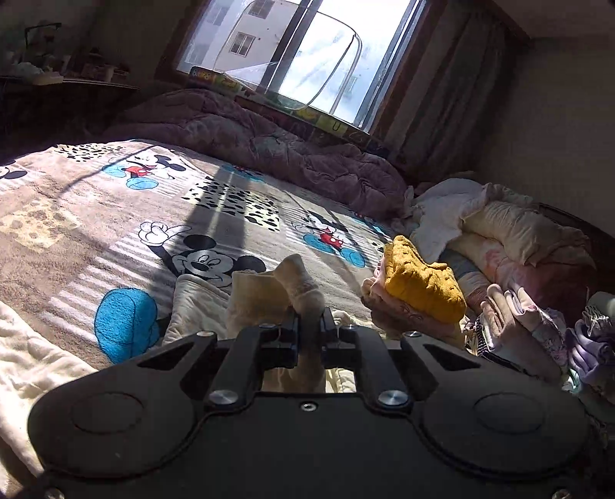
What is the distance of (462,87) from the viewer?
1.528m

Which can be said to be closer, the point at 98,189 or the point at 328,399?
the point at 328,399

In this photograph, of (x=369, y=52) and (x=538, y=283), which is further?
(x=369, y=52)

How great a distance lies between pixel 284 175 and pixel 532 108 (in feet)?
5.594

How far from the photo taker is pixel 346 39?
143.4 cm

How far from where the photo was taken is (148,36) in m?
1.228

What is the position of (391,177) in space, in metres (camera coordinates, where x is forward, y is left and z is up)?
(1.512, -0.457, 0.388)

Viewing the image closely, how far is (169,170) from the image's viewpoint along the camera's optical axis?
82.0 centimetres

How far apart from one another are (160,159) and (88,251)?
66.5cm

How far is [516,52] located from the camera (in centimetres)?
141.2

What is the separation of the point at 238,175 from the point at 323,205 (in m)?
0.386

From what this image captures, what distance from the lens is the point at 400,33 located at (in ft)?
4.862

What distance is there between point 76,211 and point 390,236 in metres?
1.145

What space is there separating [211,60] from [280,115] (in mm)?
578

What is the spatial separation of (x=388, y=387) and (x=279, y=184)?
4.008 ft

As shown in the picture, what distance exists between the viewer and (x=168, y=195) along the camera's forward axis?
0.649 metres

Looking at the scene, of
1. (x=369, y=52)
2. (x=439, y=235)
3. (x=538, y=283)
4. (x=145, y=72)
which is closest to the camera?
(x=538, y=283)

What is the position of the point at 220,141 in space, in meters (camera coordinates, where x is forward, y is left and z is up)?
(1.259, 0.424, 0.507)

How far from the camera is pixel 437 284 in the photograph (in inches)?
20.43

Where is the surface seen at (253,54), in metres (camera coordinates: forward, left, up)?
(1.448, 0.345, 1.188)

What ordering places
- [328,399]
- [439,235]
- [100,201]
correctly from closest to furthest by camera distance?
[328,399] → [100,201] → [439,235]

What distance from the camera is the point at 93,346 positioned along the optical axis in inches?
8.38

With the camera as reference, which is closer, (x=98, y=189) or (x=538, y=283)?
(x=98, y=189)
